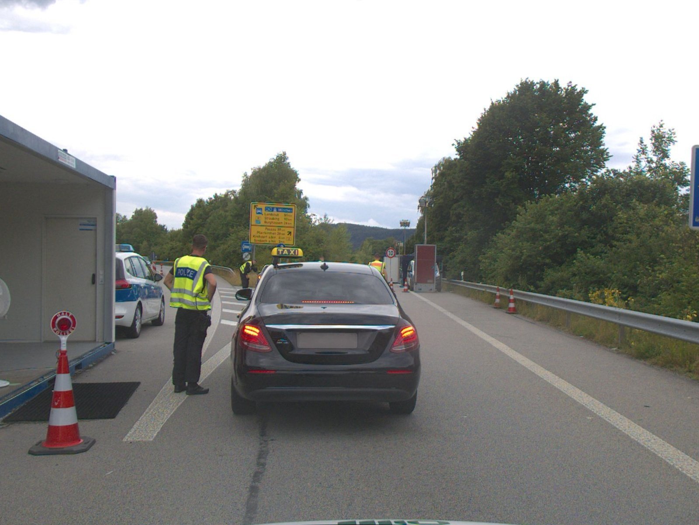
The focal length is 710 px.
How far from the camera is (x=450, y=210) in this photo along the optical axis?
2340 inches

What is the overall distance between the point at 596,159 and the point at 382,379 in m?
38.4

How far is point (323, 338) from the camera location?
6239mm

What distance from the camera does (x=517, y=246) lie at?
83.8 ft

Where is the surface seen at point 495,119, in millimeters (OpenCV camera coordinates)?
(8667, -8070, 41768)

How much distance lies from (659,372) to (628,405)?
9.60 ft

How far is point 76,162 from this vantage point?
30.7 feet

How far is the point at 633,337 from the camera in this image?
44.0 feet

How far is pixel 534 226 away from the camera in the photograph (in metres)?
24.1

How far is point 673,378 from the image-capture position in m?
9.71

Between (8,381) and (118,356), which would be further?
(118,356)

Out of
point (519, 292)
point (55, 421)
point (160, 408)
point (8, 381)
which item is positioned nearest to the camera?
point (55, 421)

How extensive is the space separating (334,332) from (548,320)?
14.9 metres

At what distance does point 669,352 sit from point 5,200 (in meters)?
11.1

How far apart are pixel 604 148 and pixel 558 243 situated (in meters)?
20.0

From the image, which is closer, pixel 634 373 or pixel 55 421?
pixel 55 421

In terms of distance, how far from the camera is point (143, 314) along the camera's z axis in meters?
16.5

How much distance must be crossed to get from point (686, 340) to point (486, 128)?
31489 mm

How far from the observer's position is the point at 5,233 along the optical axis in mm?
11668

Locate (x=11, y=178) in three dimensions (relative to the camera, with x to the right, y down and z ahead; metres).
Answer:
(-5.46, -1.30, 11.44)

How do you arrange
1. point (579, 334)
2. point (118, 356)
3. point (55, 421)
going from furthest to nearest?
point (579, 334) → point (118, 356) → point (55, 421)

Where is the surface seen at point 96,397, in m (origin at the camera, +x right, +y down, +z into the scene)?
(-2.08, 1.06, 5.85)

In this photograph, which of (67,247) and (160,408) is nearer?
(160,408)
